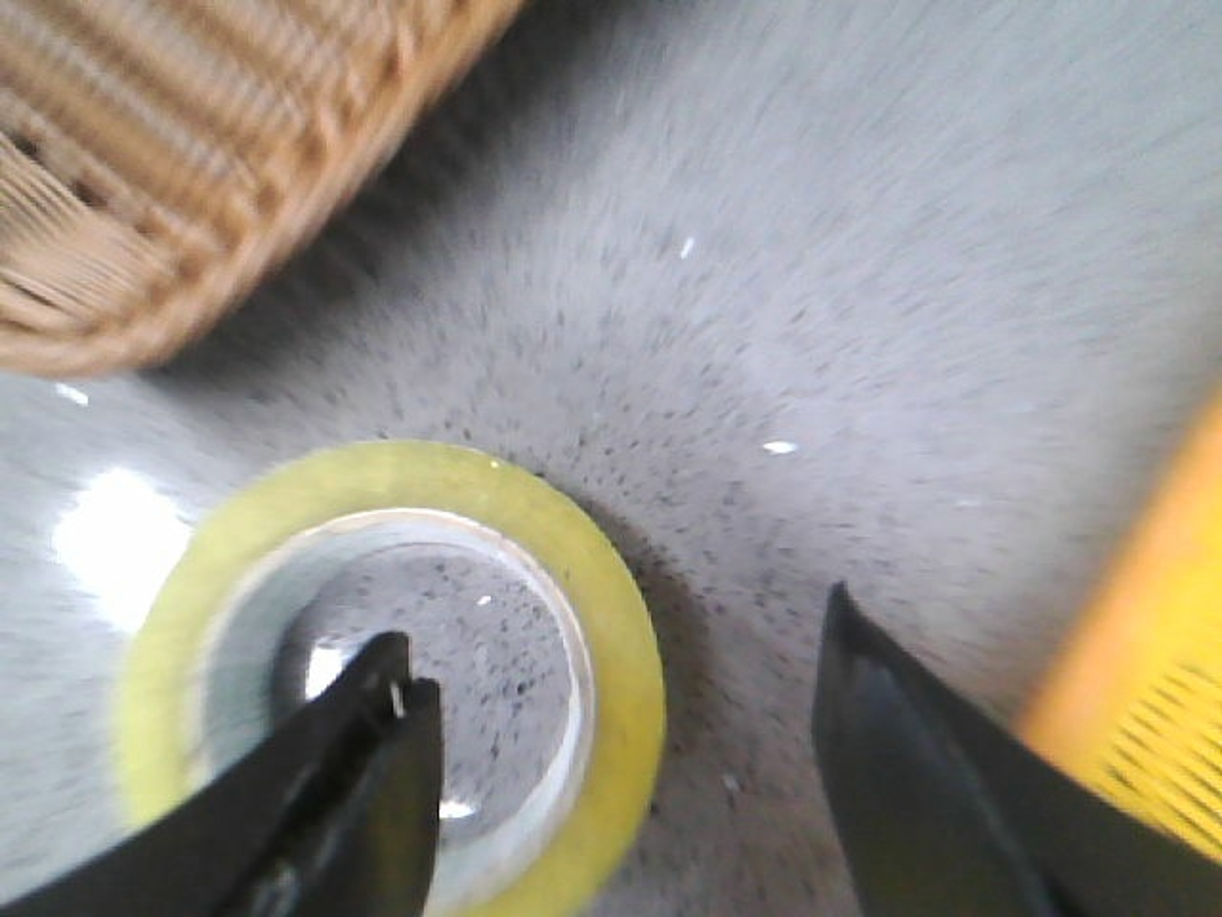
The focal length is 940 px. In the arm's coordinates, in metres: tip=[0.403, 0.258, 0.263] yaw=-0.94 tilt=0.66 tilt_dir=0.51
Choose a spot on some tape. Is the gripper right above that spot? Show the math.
Tape: at (329, 486)
Where the gripper would land: (589, 707)
Gap right in the image: about -0.056 m
Gap up in the image: about 0.047 m
Image right, in the arm's axes = (cos(yaw), sin(yaw)) = (cos(-0.94), sin(-0.94)) = (0.590, -0.808)
Image up, in the arm's axes = (-sin(yaw), cos(yaw)) = (0.808, 0.590)
Move = gap right * image right + gap up * image up = -0.056 * (0.590, -0.808) + 0.047 * (0.808, 0.590) = (0.005, 0.073) m
Goal = tip + move = (0.403, 0.258) + (0.005, 0.073) = (0.408, 0.331) m
Distance to move = sqrt(0.005^2 + 0.073^2) = 0.073 m
Lined up (within 0.02 m)? 0.073 >= 0.02, so no
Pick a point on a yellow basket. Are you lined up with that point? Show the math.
Yellow basket: at (184, 138)
Where the gripper would land: (589, 707)
Gap right in the image: about -0.106 m
Gap up in the image: about 0.149 m
Image right, in the arm's axes = (cos(yaw), sin(yaw)) = (cos(-0.94), sin(-0.94)) = (0.590, -0.808)
Image up, in the arm's axes = (-sin(yaw), cos(yaw)) = (0.808, 0.590)
Move = gap right * image right + gap up * image up = -0.106 * (0.590, -0.808) + 0.149 * (0.808, 0.590) = (0.058, 0.174) m
Goal = tip + move = (0.403, 0.258) + (0.058, 0.174) = (0.461, 0.432) m
Distance to move = sqrt(0.058^2 + 0.174^2) = 0.183 m
Lined up (within 0.02 m)? 0.183 >= 0.02, so no
